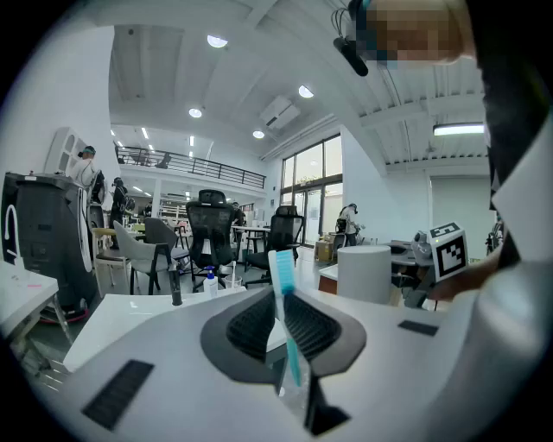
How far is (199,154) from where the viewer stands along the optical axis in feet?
17.08

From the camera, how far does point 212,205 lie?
3.828 ft

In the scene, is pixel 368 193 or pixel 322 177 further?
pixel 322 177

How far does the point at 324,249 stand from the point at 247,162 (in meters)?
5.53

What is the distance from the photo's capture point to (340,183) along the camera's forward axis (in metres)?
4.03

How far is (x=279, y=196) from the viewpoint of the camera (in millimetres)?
6050

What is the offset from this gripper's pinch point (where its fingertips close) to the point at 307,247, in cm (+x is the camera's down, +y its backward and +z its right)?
(92.6, -467.9, 115.6)

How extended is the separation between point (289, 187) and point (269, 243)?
4385 mm

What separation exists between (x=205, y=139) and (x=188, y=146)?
2.695 ft

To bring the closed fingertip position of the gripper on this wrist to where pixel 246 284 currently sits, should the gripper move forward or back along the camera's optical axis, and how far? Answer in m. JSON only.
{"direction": "forward", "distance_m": 1.399}

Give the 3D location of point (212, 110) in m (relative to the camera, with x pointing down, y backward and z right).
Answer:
(-4.701, -4.159, -2.695)

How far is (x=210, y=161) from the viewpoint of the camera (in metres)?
5.37

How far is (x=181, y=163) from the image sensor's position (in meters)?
4.69

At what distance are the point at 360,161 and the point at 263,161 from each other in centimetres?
499.7

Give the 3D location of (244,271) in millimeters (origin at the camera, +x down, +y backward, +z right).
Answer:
(839, -2066, -537)

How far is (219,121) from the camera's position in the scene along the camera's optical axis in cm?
468.1

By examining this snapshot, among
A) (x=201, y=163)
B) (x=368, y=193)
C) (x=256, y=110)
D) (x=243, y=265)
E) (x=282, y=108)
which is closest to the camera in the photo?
(x=243, y=265)

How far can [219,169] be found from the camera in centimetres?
561.0

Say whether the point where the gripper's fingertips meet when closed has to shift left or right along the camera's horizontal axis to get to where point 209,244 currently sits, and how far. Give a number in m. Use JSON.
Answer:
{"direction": "left", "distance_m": 0.679}

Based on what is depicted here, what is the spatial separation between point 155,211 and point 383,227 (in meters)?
7.53

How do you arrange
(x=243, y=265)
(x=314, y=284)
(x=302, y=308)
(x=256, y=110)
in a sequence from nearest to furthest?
(x=302, y=308)
(x=314, y=284)
(x=243, y=265)
(x=256, y=110)

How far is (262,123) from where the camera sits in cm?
497.7

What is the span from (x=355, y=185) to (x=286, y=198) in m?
3.15

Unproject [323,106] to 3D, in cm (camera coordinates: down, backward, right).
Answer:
(-416.6, -365.5, 171.0)

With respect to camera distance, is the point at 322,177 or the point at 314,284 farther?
the point at 322,177

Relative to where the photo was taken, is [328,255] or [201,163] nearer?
[328,255]

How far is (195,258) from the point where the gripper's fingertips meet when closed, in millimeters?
1413
